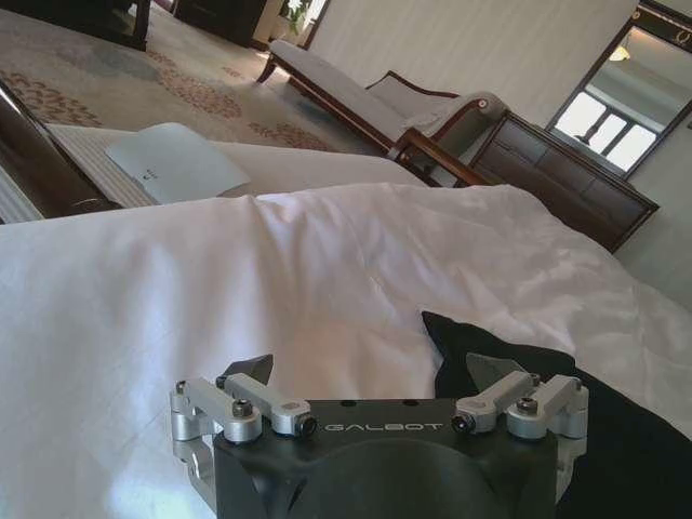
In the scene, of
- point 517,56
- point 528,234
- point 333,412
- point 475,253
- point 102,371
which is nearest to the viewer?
point 333,412

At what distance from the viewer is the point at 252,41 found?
14.782ft

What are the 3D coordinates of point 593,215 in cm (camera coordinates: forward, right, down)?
(277.9, 160.3, -32.6)

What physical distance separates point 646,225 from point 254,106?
2888 millimetres

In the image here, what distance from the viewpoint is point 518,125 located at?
9.574 feet

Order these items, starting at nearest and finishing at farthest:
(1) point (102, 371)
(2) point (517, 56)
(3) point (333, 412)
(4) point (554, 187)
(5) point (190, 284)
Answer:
(3) point (333, 412) < (1) point (102, 371) < (5) point (190, 284) < (4) point (554, 187) < (2) point (517, 56)

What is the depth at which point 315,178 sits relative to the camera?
110.2 centimetres

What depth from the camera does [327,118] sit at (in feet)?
12.126

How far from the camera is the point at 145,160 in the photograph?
2.206 ft

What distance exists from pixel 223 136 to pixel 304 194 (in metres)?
1.979

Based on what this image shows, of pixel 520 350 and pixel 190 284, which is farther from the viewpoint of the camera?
pixel 520 350

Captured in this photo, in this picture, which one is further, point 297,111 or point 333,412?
point 297,111

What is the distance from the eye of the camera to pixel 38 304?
0.189m

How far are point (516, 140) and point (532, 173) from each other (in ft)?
0.849

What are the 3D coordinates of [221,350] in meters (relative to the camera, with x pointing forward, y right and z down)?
(0.228, -0.068, 0.046)

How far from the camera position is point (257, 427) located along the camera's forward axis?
12.2cm

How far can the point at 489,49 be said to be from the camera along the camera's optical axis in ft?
10.945

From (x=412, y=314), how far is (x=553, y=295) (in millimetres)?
393

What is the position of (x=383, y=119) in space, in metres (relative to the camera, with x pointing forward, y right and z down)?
(3.074, 0.252, -1.053)

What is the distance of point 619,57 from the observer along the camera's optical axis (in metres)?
2.924

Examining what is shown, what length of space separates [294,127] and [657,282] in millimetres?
2830

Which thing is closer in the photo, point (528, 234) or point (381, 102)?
point (528, 234)

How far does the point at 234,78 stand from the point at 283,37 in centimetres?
182.5
